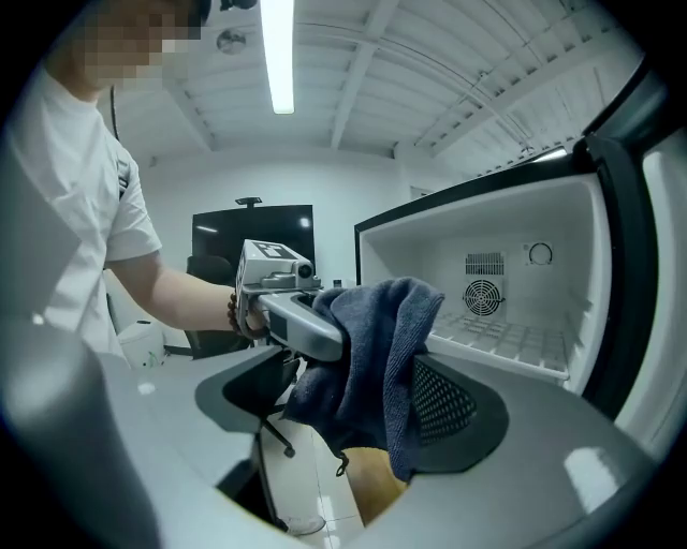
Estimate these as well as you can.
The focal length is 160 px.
camera-to-spot at pixel <375, 167> distance: 206 cm
Euclidean the spot at pixel <250, 243>–the spot at pixel <411, 168>: 255 cm
relative depth the spot at pixel <269, 165> wrt the spot at pixel <443, 206>: 155 cm
est. distance the spot at pixel <375, 167> to the spot at pixel <269, 165>: 142 cm
farther-by the spot at pixel <411, 168> vs the spot at pixel <273, 329>: 189 cm
est. distance the spot at pixel <276, 293> to the spot at pixel <273, 329>: 4 cm
